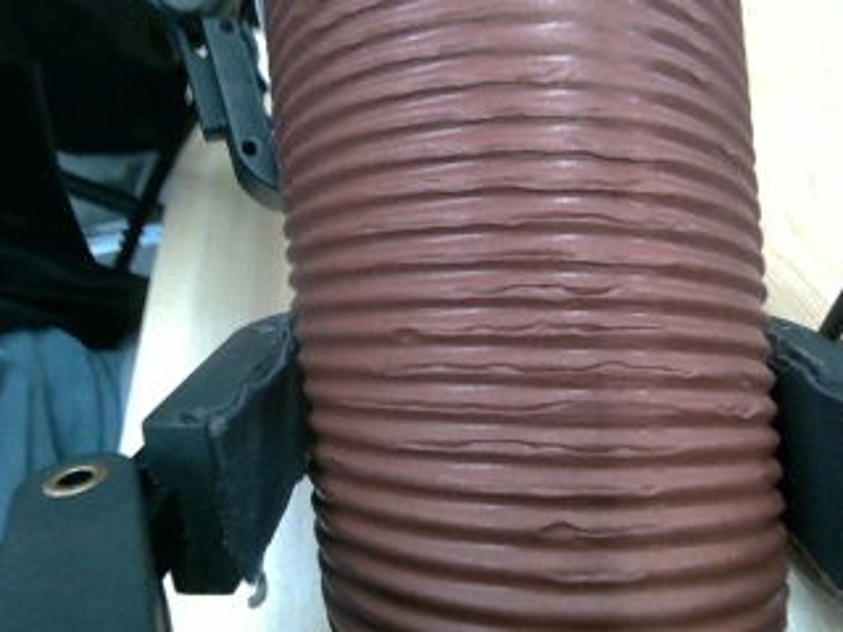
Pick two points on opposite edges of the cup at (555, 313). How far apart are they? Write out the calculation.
True size ≈ 6.3 cm
Edge pixels: (299, 333), (762, 297)
Size in pixels = √((762 − 299)² + (333 − 297)²) = 464 px
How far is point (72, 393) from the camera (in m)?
0.277
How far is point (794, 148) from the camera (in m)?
0.313
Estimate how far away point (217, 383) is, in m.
0.072
